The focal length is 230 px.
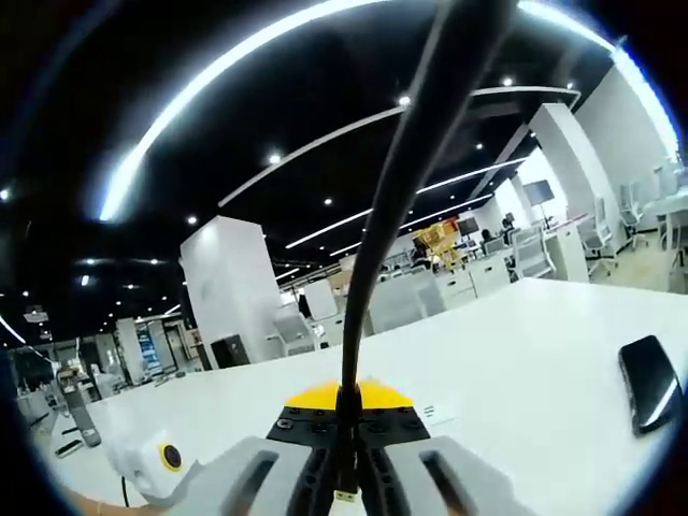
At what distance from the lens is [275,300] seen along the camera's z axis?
11.238 feet

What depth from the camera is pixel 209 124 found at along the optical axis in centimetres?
166.5

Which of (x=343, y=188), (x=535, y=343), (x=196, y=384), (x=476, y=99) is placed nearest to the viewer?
(x=535, y=343)

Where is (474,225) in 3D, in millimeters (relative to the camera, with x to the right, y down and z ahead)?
(2947, -1139, 4607)

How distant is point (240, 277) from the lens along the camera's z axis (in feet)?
9.351

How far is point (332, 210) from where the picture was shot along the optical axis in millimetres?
4967

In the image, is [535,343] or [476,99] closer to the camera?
[535,343]

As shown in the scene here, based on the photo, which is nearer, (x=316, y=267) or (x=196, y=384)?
(x=196, y=384)

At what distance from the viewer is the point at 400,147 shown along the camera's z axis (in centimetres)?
4.3

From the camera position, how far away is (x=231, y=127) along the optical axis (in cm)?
187.4

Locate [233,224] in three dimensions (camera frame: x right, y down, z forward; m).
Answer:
(-1.713, -0.753, 3.054)

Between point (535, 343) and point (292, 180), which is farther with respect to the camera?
point (292, 180)

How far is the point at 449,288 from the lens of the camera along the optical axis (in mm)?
2008

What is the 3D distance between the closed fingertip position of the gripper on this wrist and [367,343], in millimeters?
704

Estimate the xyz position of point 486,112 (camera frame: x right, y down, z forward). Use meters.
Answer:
(2.281, -2.667, 2.488)

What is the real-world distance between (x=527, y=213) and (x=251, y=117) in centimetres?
658.2

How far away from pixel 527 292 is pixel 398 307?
85.5cm

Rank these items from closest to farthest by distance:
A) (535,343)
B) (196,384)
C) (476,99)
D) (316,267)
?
(535,343) → (196,384) → (476,99) → (316,267)

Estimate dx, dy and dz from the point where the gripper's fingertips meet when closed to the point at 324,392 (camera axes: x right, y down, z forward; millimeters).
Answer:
(-22, -3, -37)

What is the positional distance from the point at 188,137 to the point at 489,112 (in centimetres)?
432.2

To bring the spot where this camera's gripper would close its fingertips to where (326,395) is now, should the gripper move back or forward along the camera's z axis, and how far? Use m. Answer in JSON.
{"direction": "back", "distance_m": 0.038}

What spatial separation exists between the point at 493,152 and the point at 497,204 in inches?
62.96

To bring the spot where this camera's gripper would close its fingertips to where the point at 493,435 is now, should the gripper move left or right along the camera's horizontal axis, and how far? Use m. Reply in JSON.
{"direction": "right", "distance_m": 0.145}

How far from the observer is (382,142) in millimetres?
3105

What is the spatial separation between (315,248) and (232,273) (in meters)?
2.846

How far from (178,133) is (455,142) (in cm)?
437.8

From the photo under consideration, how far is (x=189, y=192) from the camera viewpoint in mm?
2531
